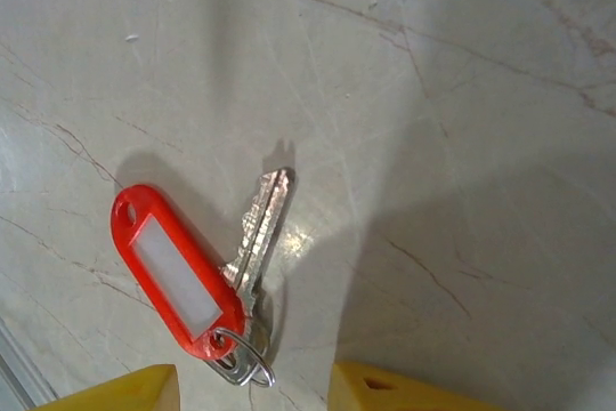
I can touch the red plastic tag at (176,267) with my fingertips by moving 19 millimeters left, 12 millimeters up and 28 millimeters forward.
